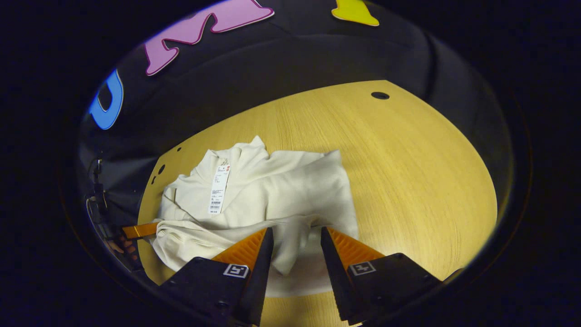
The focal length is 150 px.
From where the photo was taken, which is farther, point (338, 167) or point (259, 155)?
point (259, 155)

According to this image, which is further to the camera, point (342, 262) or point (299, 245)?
point (299, 245)

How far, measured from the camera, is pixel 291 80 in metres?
0.38

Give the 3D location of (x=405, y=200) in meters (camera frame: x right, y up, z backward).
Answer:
(0.161, -0.053, -0.154)

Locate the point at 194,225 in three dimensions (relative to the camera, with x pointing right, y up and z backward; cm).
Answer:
(-16.6, -11.5, -19.1)

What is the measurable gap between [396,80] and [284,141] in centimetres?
53.8

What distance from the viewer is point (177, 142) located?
0.48 metres

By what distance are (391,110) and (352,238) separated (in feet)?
1.13

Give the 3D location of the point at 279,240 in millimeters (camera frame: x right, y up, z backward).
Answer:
(-15, -102, -156)

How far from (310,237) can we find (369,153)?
178mm

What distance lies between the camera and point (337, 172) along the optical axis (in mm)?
199

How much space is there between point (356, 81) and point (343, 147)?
38.6 centimetres

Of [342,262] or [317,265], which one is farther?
[317,265]

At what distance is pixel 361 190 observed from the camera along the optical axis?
0.19 meters

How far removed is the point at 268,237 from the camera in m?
0.13

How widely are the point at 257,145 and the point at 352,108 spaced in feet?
0.84

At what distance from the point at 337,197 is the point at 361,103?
0.983 ft

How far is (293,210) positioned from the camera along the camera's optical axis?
19.0cm

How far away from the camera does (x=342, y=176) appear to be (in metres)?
0.19

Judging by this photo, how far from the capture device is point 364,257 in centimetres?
7.7

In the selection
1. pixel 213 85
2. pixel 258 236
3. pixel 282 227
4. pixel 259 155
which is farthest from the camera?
pixel 213 85

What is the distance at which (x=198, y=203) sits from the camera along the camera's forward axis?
260 millimetres

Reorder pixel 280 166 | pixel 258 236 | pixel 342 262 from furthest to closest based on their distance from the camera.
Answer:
pixel 280 166 → pixel 258 236 → pixel 342 262
